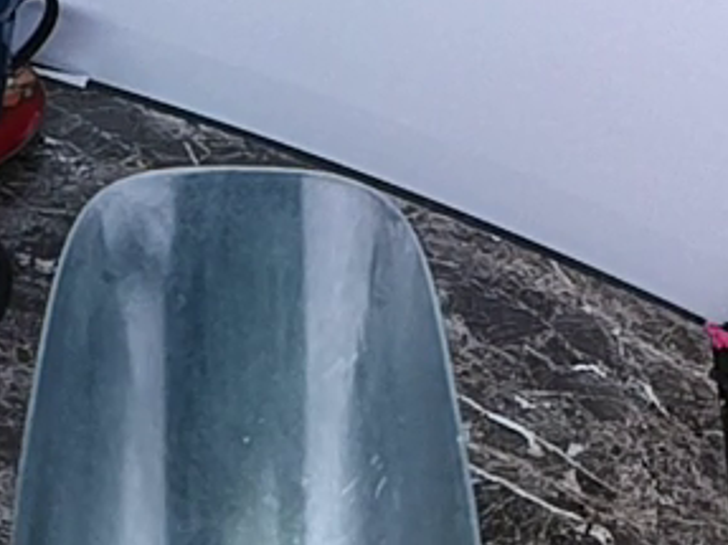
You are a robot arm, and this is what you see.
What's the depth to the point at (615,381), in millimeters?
559mm

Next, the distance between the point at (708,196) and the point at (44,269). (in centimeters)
45.2cm

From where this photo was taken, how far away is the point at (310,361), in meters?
0.130m

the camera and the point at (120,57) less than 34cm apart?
No

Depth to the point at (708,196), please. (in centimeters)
59.9cm

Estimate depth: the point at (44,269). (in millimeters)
458mm

